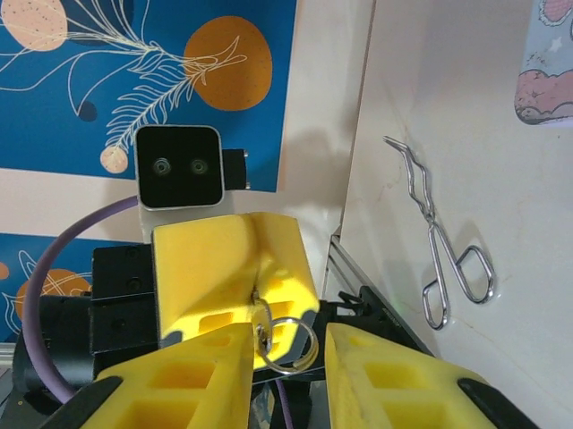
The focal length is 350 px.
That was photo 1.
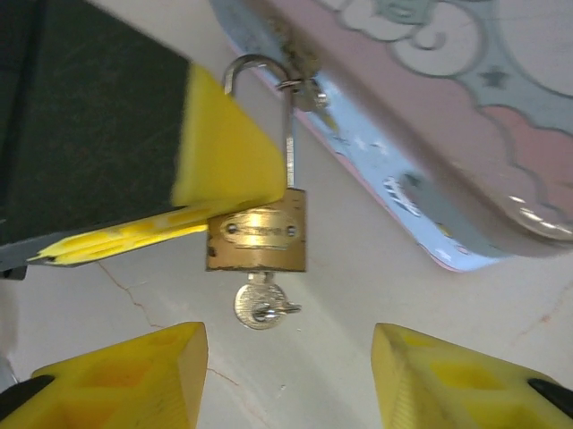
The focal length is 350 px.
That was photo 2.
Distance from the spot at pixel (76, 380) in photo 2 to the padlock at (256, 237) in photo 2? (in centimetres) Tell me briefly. 5.2 cm or so.
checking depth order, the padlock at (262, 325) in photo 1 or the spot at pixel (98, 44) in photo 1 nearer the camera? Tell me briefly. The padlock at (262, 325) in photo 1 is closer.
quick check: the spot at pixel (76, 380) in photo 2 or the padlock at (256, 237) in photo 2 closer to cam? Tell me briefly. That's the spot at pixel (76, 380) in photo 2.
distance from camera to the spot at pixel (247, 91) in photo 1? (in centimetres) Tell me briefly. It's roughly 65.2 cm from the lens.
